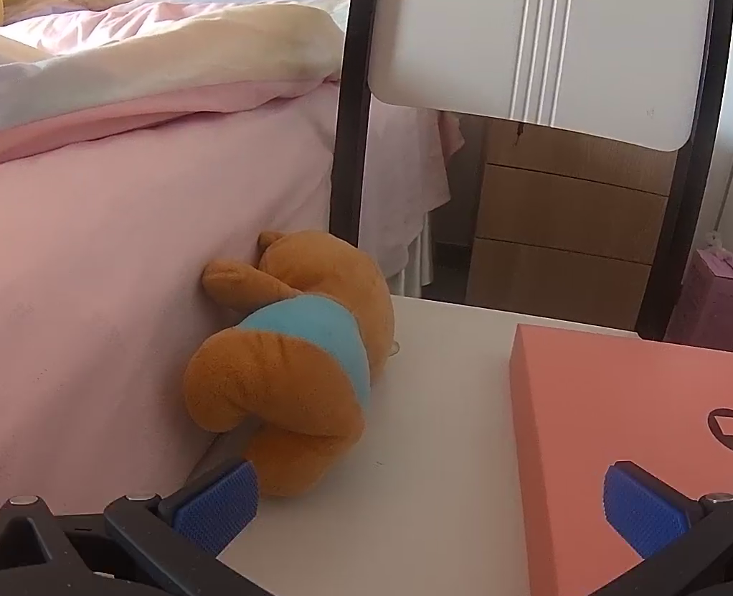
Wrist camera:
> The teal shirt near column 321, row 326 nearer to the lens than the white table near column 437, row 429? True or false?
True
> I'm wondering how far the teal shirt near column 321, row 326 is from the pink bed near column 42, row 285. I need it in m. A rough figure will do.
Approximately 0.15 metres
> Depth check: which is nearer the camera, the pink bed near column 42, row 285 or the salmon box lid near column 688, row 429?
The pink bed
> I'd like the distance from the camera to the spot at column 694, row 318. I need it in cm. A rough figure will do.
Approximately 108 centimetres
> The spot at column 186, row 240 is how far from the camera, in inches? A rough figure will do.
Approximately 11 inches
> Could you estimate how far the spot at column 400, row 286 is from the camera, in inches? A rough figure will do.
Approximately 32 inches
